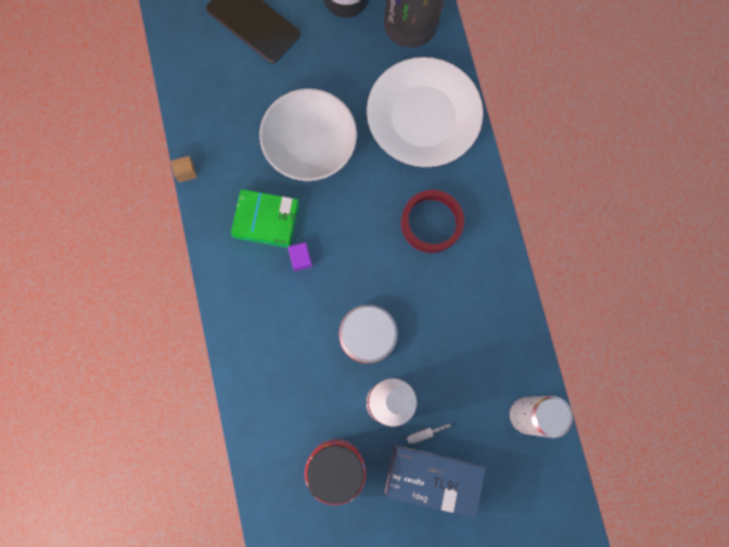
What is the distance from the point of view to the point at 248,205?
3.563ft

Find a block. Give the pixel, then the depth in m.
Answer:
[299, 256], 1.078 m

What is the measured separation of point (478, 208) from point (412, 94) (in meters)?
0.212

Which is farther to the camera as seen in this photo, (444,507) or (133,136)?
(133,136)

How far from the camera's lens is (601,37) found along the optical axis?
6.527ft

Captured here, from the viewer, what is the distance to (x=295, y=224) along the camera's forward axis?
1113 millimetres

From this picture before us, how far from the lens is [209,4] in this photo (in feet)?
3.828

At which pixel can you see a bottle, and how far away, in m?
(392, 402), 0.841 m

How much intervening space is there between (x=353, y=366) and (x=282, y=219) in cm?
24.4

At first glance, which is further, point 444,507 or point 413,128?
point 413,128

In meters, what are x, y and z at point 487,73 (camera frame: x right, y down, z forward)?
(0.332, -0.541, 1.961)

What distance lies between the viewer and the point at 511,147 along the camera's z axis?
192.5 centimetres

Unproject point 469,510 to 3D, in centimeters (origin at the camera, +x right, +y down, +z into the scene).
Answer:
(14.1, 31.9, 97.7)

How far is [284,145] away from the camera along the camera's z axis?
113.1cm

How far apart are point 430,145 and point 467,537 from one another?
23.17 inches

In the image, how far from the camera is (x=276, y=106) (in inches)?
43.98

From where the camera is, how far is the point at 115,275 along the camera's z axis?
6.007ft

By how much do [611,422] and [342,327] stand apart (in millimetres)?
1029

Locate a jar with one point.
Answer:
[335, 472]
